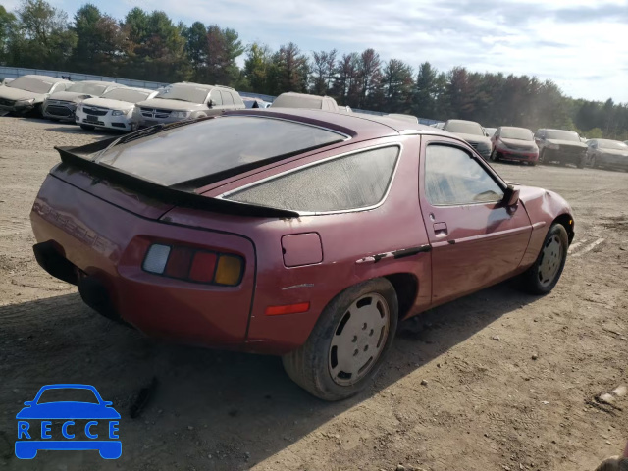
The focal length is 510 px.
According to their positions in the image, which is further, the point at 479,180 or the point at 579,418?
the point at 479,180

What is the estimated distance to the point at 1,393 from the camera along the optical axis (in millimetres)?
2559

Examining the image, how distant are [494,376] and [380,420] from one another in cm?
100

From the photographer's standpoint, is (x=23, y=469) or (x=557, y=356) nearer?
(x=23, y=469)

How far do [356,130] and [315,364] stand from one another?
1.42 metres

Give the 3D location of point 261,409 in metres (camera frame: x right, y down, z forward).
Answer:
(-0.28, 0.92, 2.71)

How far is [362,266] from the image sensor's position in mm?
2643

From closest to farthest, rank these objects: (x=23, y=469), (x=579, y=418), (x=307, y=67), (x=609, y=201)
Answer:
(x=23, y=469) < (x=579, y=418) < (x=609, y=201) < (x=307, y=67)

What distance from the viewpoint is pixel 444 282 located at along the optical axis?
3316 mm

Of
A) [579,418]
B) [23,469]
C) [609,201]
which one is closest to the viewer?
[23,469]

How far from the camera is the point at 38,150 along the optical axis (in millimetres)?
9852

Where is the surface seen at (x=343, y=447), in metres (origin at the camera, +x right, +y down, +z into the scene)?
(0.14, 1.03, 2.48)

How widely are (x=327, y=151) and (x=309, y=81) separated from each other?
5642cm

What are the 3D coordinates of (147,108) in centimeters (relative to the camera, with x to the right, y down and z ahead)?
(-437, -334, 1345)

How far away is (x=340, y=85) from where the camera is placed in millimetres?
57438

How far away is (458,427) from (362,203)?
131cm

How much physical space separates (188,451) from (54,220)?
1.43m

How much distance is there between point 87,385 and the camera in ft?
8.92

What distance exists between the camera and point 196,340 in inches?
93.4

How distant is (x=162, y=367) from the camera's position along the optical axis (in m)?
2.95

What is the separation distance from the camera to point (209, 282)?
7.39ft

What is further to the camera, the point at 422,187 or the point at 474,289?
the point at 474,289

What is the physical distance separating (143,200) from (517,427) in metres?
2.30
